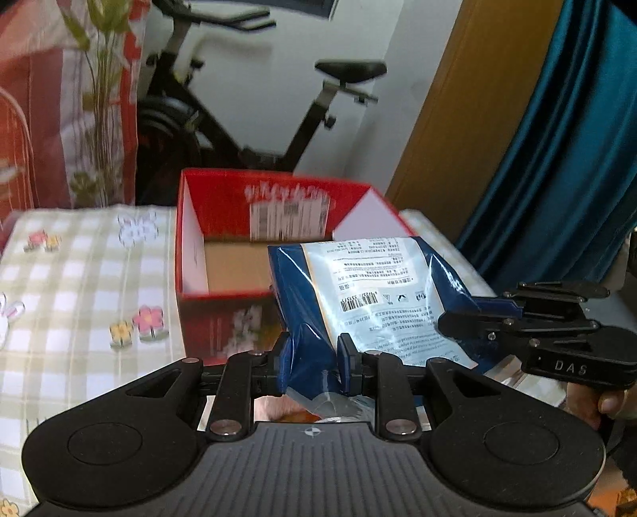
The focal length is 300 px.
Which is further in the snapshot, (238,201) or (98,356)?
(238,201)

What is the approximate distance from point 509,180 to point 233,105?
1.138m

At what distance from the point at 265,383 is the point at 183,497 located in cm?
5.9

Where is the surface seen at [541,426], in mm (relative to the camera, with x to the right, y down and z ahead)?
(55, 38, 48)

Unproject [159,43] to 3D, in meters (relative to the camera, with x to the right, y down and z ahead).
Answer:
(-0.565, -0.831, 0.736)

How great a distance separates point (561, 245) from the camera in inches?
22.72

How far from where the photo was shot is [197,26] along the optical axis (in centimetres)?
87.0

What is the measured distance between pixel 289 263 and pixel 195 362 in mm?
104

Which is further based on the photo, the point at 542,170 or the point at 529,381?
the point at 542,170

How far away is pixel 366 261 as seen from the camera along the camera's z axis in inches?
7.79

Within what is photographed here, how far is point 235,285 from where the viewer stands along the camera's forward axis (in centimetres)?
40.6

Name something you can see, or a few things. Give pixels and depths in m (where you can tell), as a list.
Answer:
- open red strawberry box (191, 247)
- soft blue bag (370, 294): 0.183 m
- exercise bike (308, 133): 1.000 m
- green-checked tablecloth (80, 286): 0.319 m
- wooden door (470, 119): 0.674 m
- blue curtain (565, 159)

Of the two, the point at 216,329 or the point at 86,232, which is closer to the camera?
the point at 216,329

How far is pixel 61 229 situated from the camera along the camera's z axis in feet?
1.245

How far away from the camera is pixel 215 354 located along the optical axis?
0.937ft

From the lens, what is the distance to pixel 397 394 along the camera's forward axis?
0.244 ft

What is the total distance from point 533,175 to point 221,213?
0.895 meters

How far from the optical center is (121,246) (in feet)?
1.306
